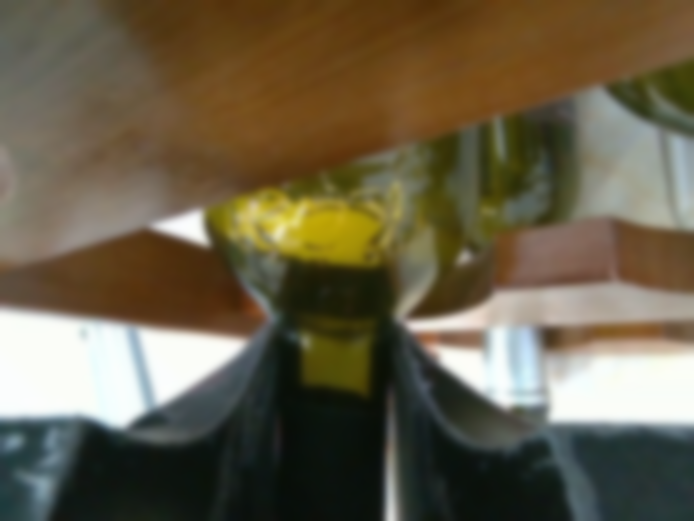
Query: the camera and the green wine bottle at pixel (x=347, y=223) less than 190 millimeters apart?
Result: yes
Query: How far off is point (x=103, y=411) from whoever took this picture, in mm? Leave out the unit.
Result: 490
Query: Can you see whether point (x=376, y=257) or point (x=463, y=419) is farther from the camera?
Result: point (x=376, y=257)
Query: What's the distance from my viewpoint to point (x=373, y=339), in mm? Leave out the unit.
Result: 115
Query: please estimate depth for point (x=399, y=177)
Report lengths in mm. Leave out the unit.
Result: 95
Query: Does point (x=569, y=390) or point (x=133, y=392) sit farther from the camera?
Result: point (x=133, y=392)
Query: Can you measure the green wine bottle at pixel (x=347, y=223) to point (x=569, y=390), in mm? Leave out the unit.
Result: 185
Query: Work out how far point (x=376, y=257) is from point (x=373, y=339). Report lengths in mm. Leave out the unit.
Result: 25
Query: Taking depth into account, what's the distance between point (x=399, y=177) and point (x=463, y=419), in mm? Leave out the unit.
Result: 48
